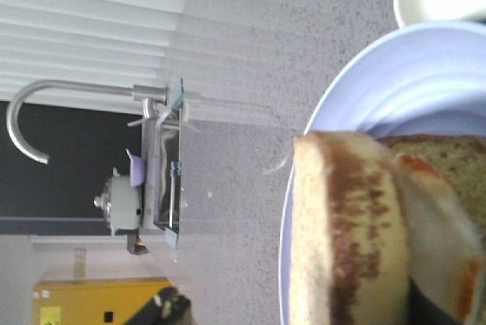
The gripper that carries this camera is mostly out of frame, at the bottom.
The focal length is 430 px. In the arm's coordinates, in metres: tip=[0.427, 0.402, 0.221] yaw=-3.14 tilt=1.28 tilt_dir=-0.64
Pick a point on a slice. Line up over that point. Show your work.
Slice: at (349, 270)
Spot straight below the gripper: (311, 316)
Offset right in the picture ≈ 0.026 m
Offset up in the picture ≈ 0.010 m
Picture right, in the arm's axes = (cos(yaw), sin(yaw)) = (cos(-3.14), sin(-3.14)) = (-1.000, -0.002)
Picture up, in the arm's axes = (-sin(yaw), cos(yaw)) = (0.002, -1.000)
Move = offset right × picture right + offset up × picture up = 0.026 × (-1.000, -0.002) + 0.010 × (0.002, -1.000) = (-0.026, -0.010) m
Target = tip + move = (0.427, 0.402) + (-0.026, -0.010) = (0.401, 0.392) m
Distance to move = √((-0.026)² + (-0.010)²) = 0.028 m
Lined up already (within 0.02 m)? 0.028 ≥ 0.02, so no
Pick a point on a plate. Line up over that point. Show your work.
Plate: at (455, 77)
Spot straight below the gripper: (311, 316)
Offset right in the picture ≈ -0.008 m, ignoring height (the point only appears right of the landing spot because of the viewpoint)
Offset up in the picture ≈ 0.089 m
Picture right, in the arm's axes = (cos(yaw), sin(yaw)) = (cos(-3.14), sin(-3.14)) = (-1.000, -0.002)
Picture up, in the arm's axes = (-sin(yaw), cos(yaw)) = (0.002, -1.000)
Move = offset right × picture right + offset up × picture up = -0.008 × (-1.000, -0.002) + 0.089 × (0.002, -1.000) = (0.008, -0.089) m
Target = tip + move = (0.427, 0.402) + (0.008, -0.089) = (0.435, 0.313) m
Distance to move = √(0.008² + (-0.089)²) = 0.089 m
Lined up already (within 0.02 m)? 0.089 ≥ 0.02, so no
